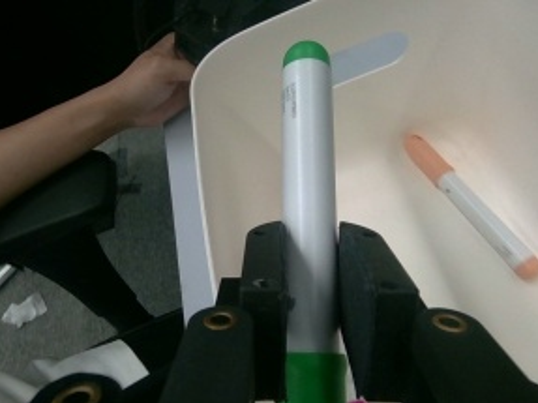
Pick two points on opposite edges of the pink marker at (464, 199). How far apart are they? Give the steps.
True span ≈ 13.4 cm
Edges: (406, 137), (535, 275)
Span in the image = √((535 - 406)² + (275 - 137)²) = 189 px
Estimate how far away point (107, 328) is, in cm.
115.4
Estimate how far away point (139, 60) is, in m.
0.36
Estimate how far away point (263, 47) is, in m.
0.24
